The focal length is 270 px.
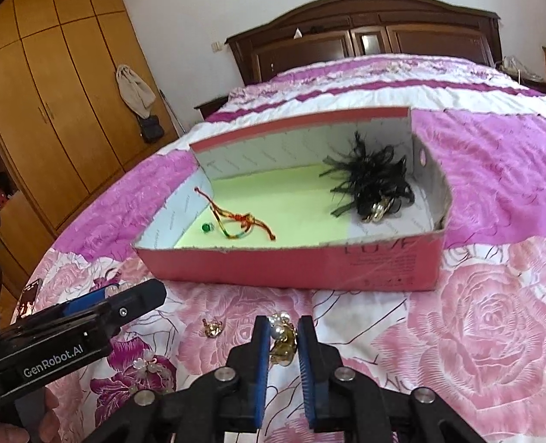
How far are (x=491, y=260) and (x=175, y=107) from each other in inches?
105.92

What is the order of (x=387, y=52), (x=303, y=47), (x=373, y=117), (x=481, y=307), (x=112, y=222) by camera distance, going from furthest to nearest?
1. (x=303, y=47)
2. (x=387, y=52)
3. (x=112, y=222)
4. (x=373, y=117)
5. (x=481, y=307)

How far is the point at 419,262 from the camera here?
144mm

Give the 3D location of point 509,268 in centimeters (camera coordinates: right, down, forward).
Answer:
(17.6, 2.8, 13.6)

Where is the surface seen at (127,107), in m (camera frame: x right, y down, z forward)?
(-1.241, -1.025, 1.897)

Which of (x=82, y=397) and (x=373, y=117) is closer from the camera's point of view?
(x=82, y=397)

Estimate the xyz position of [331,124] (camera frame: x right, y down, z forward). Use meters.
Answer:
(0.060, -0.103, 0.262)

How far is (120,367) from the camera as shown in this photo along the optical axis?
17.3 cm

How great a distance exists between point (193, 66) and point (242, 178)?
2225mm

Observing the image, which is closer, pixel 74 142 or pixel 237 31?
pixel 74 142

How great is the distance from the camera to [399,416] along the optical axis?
0.050m

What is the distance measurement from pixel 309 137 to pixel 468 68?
138.0 cm

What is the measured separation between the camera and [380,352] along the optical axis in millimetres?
133

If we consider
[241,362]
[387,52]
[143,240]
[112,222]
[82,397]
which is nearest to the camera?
[241,362]

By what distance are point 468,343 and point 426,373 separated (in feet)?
0.108

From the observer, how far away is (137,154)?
80.86 inches

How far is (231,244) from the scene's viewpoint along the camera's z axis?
10.50 inches

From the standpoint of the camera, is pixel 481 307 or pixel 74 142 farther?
pixel 74 142

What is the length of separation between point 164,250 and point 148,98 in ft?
7.836

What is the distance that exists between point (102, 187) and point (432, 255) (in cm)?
217.0

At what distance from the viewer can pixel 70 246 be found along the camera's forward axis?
16.35 inches

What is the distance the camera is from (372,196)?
0.759ft

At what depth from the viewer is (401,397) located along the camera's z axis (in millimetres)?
57
